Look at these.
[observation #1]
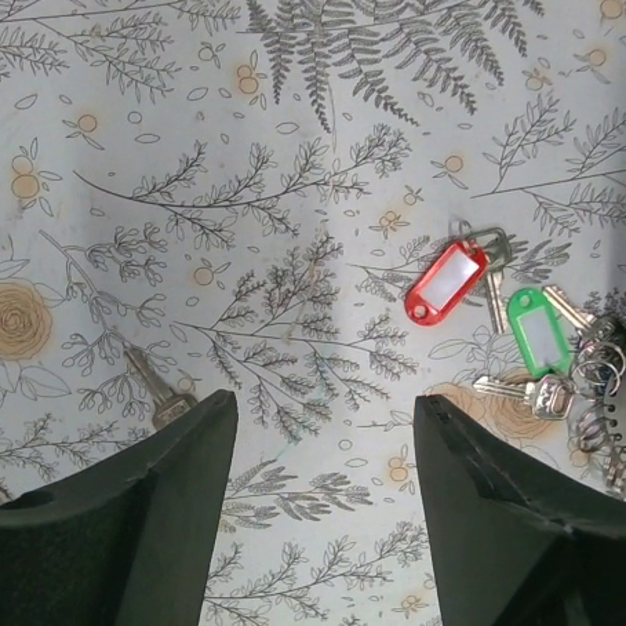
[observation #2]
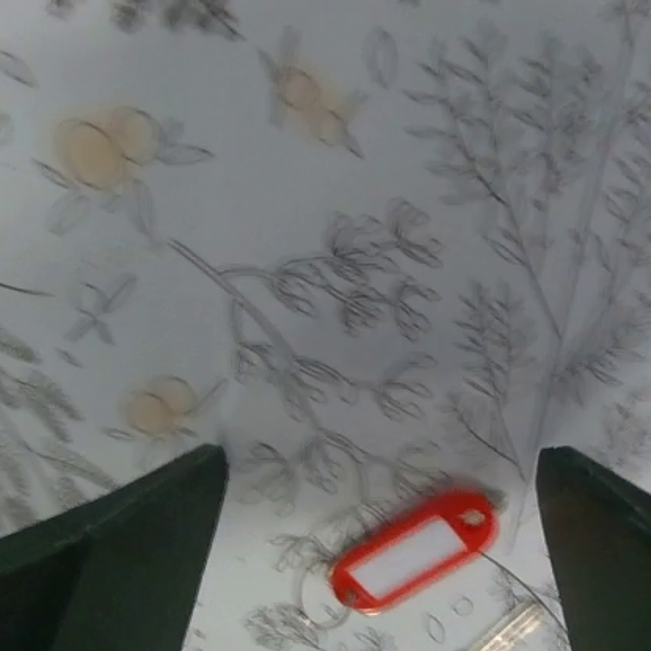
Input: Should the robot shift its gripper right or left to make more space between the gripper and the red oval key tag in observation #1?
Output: Left
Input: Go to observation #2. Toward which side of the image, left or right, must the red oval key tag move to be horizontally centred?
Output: Left
